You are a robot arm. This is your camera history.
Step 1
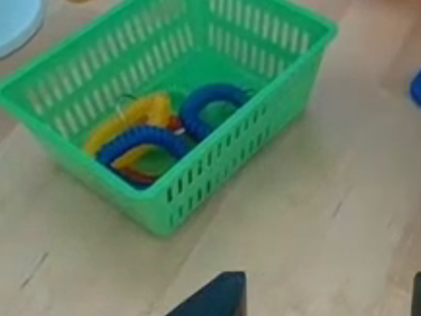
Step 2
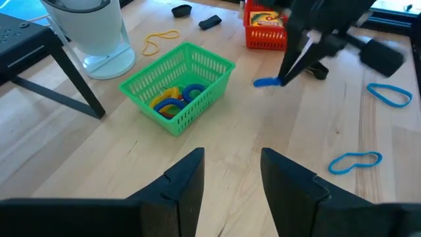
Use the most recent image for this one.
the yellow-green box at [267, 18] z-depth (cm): 50
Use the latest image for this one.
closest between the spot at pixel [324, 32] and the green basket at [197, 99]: spot at pixel [324, 32]
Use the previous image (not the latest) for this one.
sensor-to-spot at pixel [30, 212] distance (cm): 35
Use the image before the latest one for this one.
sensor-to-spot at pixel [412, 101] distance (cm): 38
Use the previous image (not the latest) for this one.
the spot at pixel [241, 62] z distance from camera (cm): 40
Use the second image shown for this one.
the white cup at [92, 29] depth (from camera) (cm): 33
